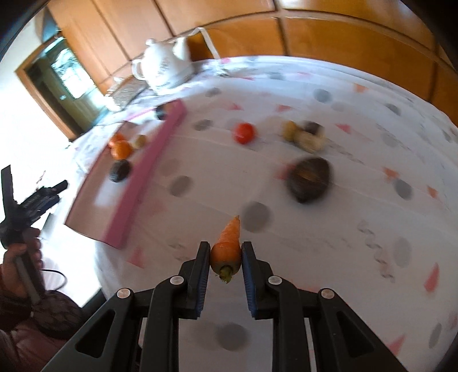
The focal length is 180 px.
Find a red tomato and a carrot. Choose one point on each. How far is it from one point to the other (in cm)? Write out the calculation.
Red tomato: at (244, 133), depth ≈ 21.0 cm
Carrot: at (226, 252), depth ≈ 10.4 cm
Offset in the image plane ≈ 11.7 cm
Depth offset = 21.0 − 10.4 = 10.6 cm
Straight-line distance = √(offset in the image plane² + depth offset²) = √(11.7² + 10.6²) = 15.8 cm
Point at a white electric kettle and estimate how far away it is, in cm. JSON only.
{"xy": [166, 65], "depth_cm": 37.0}
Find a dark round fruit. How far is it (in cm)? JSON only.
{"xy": [120, 171], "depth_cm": 24.6}
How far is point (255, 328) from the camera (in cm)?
11.4
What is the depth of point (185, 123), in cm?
29.1
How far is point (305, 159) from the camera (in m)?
0.157
